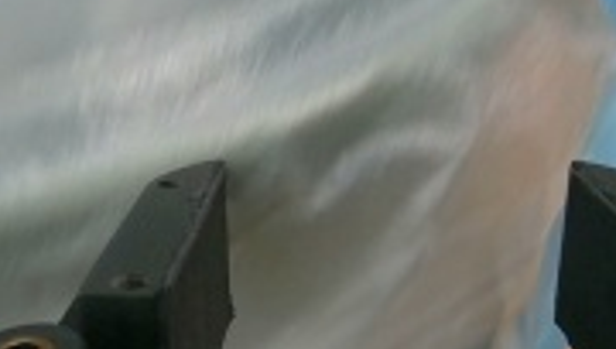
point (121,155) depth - 0.118 meters
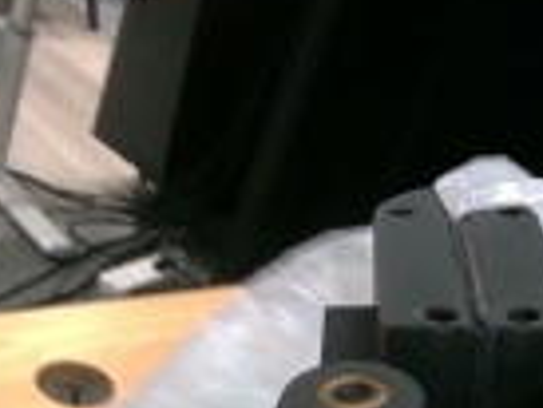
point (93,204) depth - 2.261 meters
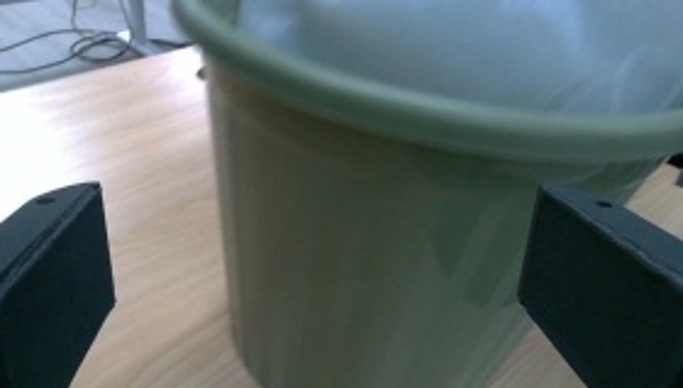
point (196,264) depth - 0.352 meters
